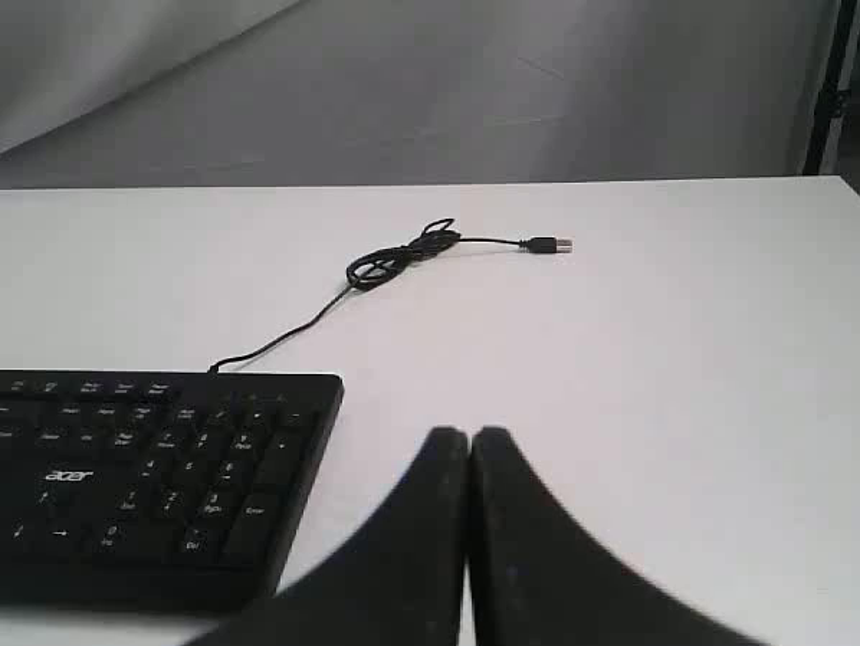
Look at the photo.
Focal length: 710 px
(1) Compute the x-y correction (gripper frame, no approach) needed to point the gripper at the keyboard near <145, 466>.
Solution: 146 mm left / 109 mm down.
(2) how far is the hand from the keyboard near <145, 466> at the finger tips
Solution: 263 mm.
